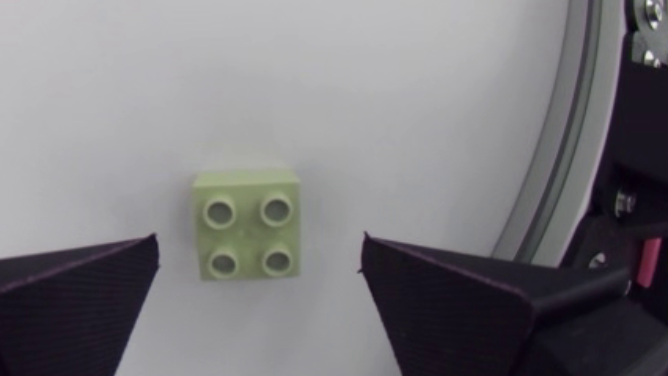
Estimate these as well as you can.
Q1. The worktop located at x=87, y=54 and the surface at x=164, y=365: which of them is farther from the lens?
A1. The surface at x=164, y=365

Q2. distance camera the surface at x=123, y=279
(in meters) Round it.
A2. About 0.08m

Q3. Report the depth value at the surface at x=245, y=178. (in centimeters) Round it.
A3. About 10cm

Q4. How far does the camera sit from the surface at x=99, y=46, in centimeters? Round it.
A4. About 9cm

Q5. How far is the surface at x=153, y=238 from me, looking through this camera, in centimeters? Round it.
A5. About 10cm

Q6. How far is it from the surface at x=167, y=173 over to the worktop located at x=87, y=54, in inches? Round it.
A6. About 2in

